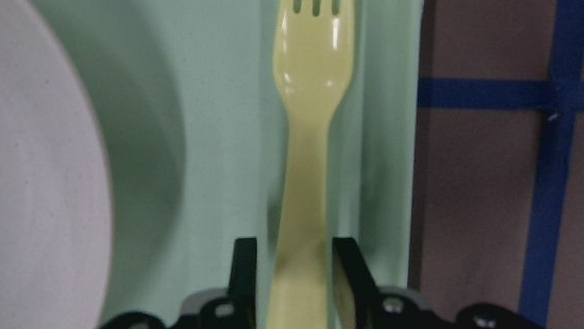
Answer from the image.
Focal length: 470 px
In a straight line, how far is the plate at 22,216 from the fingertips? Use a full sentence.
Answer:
The Euclidean distance from the gripper fingertips to the plate at 22,216 is 10.2 centimetres.
